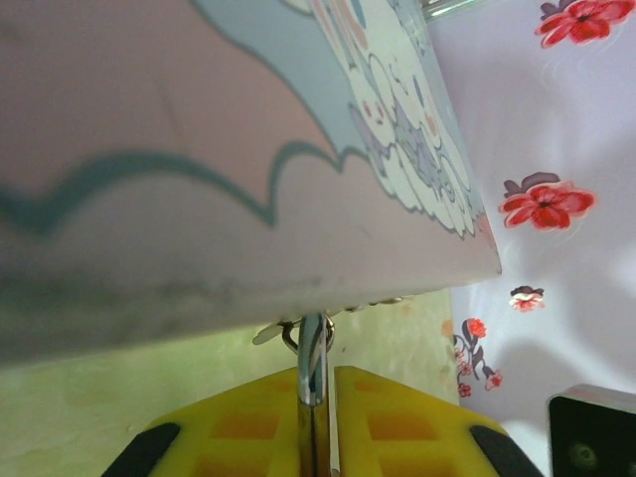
How much distance separates the camera from the shackle located at [313, 348]? Reply in plain English.
Somewhere near 7.5 cm.

How much distance separates the camera from the point at [510, 166]? Reply in plain English.
Somewhere near 59.2 cm.

How much distance separates the camera from the point at [567, 447]? Reply in plain English.
Somewhere near 14.6 cm.

How much distance separates the camera from the point at [313, 402]? Reply in plain English.
Somewhere near 6.9 cm.

